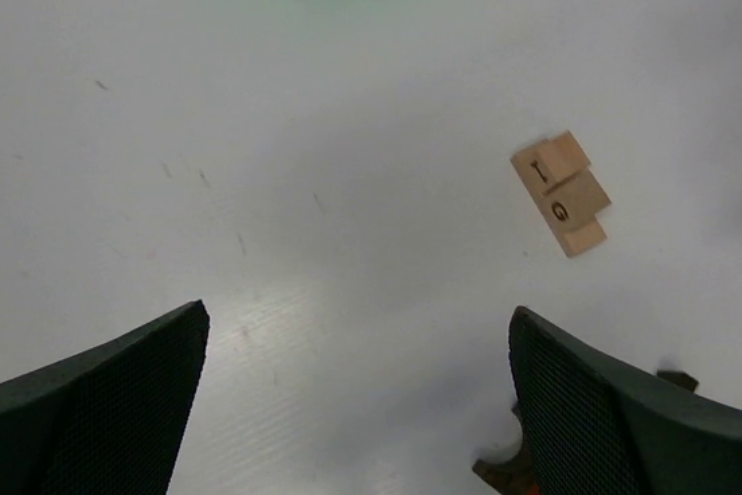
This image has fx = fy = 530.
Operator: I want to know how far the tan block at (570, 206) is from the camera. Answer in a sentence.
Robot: The distance between the lens and the tan block at (570, 206) is 36.5 cm.
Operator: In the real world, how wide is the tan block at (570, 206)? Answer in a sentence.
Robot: Width-wise, the tan block at (570, 206) comes in at 4.5 cm.
